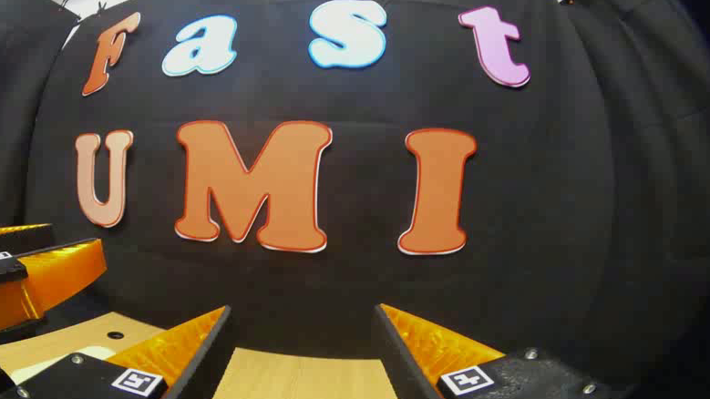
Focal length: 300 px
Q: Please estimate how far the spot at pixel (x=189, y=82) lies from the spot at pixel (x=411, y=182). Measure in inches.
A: Approximately 23.8 inches
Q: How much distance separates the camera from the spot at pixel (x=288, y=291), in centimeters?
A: Approximately 63.2 centimeters
